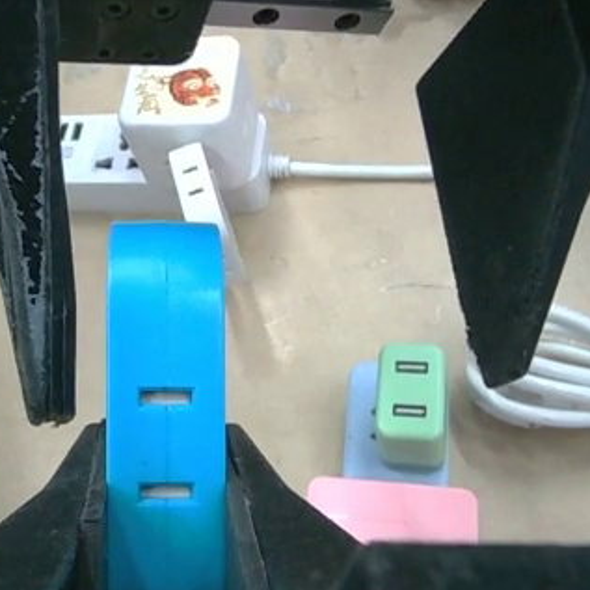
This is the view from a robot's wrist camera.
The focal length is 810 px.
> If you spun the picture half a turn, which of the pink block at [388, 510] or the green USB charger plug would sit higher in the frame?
The pink block
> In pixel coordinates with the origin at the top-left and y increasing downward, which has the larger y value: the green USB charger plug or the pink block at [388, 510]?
The pink block
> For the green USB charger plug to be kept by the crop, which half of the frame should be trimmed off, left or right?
Left
